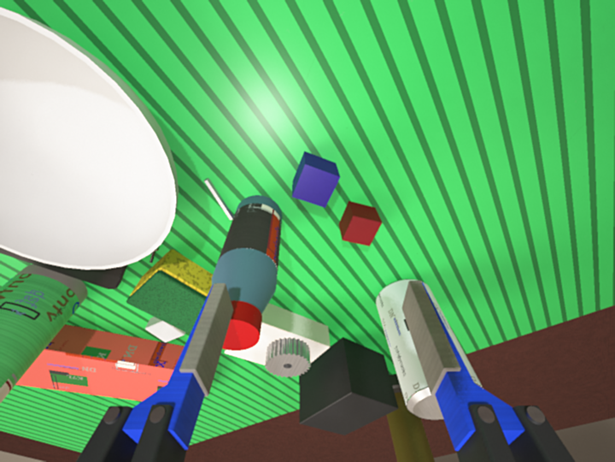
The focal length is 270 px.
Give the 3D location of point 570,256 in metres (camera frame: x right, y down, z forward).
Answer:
(0.294, 0.028, 0.302)

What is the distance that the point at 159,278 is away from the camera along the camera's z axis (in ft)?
0.824

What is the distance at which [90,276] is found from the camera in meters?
0.286

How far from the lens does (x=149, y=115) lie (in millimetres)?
162

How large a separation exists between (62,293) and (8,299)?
0.038 m

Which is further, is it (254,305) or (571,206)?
(571,206)

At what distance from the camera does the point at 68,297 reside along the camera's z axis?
283 mm

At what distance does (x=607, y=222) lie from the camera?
0.906 ft

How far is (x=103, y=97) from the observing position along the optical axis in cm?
19.1

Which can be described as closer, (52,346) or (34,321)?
(34,321)

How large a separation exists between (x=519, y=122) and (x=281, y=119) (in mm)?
190

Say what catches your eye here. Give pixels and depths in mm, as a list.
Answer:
- bottle (249, 268): 171 mm
- block (360, 223): 235 mm
- gear (288, 357): 309 mm
- box (286, 328): 319 mm
- cube (315, 180): 208 mm
- bowl (77, 156): 216 mm

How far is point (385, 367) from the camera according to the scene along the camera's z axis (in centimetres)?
38.8

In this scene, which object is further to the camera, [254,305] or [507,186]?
[507,186]

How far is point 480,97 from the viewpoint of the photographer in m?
0.204

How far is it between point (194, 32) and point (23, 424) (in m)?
0.755

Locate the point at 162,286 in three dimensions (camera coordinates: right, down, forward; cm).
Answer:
(-13.8, 5.3, 25.7)

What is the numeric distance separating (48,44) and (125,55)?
0.039 meters
